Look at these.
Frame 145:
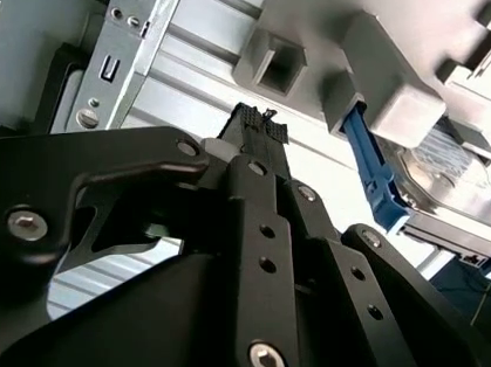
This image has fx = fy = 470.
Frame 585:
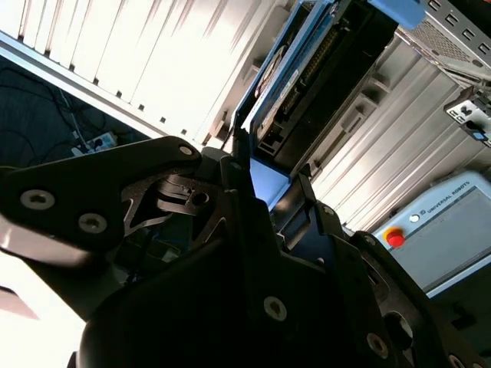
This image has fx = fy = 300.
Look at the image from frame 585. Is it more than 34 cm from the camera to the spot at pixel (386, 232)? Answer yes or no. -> yes
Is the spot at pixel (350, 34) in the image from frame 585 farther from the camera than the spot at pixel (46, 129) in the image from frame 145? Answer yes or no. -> no
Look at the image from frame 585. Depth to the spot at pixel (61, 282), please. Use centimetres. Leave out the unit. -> 6.3
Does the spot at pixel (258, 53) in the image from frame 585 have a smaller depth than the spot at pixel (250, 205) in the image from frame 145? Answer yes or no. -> no
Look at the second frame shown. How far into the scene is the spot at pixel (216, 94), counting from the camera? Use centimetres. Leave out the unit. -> 48.4
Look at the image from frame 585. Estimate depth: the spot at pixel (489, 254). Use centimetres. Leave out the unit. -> 58.5
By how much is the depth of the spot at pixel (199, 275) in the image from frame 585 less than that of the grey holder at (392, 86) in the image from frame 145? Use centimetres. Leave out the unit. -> 15.0
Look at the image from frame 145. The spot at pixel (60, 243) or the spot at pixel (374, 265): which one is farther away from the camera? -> spot at pixel (374, 265)
